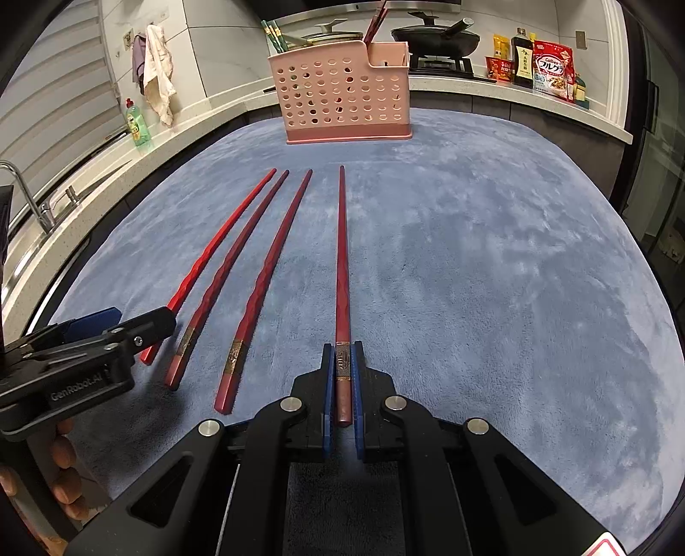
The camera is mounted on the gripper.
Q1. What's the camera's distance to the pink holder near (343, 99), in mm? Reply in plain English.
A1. Relative to the camera, the pink holder near (343, 99) sits at a depth of 282 mm.

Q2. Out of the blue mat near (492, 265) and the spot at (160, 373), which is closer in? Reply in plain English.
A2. Of the blue mat near (492, 265) and the spot at (160, 373), the lower depth value goes to the spot at (160, 373).

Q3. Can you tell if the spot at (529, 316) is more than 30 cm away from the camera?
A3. Nope.

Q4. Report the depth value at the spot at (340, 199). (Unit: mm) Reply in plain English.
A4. Relative to the camera, the spot at (340, 199) sits at a depth of 215 mm.

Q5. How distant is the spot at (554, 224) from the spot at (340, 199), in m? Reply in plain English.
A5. distance from the spot at (340, 199) to the spot at (554, 224) is roughly 0.189 m

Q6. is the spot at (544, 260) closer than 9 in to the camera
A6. Yep.

